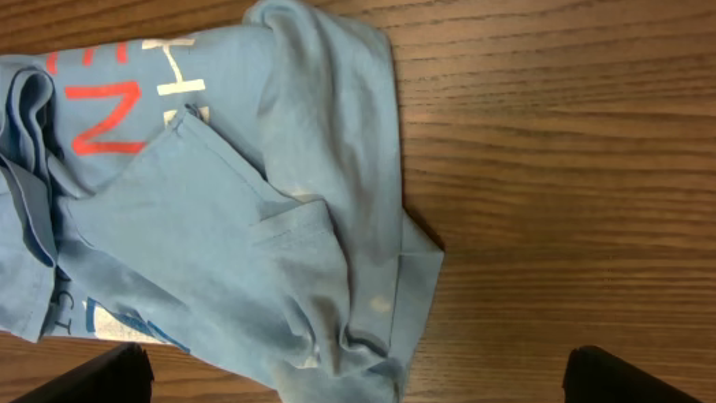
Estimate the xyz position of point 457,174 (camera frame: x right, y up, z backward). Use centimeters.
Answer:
(5.3, 1.5, -23.8)

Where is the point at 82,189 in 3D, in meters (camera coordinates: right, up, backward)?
(-0.161, 0.007, -0.258)

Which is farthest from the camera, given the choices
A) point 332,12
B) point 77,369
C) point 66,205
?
point 66,205

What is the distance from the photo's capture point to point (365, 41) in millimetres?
223

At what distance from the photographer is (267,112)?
7.88 inches

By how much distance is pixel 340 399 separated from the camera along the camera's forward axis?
0.794ft

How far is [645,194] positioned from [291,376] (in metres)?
0.208

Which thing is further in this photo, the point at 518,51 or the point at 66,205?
the point at 66,205

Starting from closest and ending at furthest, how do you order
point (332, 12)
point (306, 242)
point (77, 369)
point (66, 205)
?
point (77, 369), point (306, 242), point (332, 12), point (66, 205)

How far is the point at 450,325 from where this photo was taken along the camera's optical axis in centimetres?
25.5

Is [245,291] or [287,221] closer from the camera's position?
[287,221]

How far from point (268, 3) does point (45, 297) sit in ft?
0.748

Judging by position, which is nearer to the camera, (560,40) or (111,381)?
(111,381)

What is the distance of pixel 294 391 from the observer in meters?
0.241

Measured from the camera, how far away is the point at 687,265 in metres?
0.227

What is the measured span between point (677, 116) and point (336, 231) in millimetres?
176

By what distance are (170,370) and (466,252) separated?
0.690 feet

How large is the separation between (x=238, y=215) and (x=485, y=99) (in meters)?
0.141

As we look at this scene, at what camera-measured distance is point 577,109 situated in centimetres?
22.2

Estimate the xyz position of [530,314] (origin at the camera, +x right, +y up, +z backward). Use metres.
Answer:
(0.096, -0.063, -0.246)

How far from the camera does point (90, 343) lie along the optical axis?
0.985 ft

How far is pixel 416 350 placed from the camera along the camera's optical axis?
0.856ft
